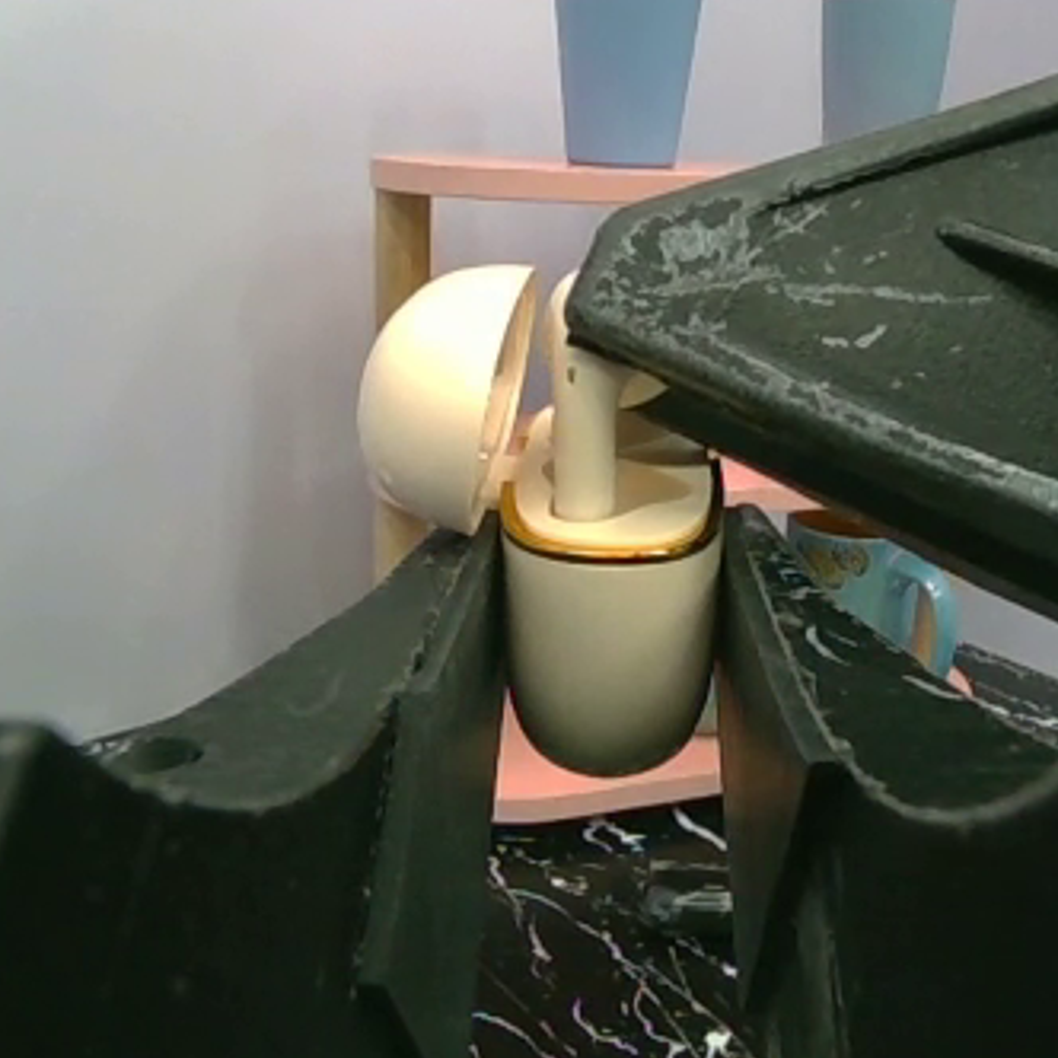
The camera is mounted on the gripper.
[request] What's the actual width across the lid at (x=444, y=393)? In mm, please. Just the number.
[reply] 16
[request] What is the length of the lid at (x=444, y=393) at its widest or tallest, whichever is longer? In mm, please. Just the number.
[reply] 28
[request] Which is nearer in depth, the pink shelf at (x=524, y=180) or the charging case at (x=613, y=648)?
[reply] charging case
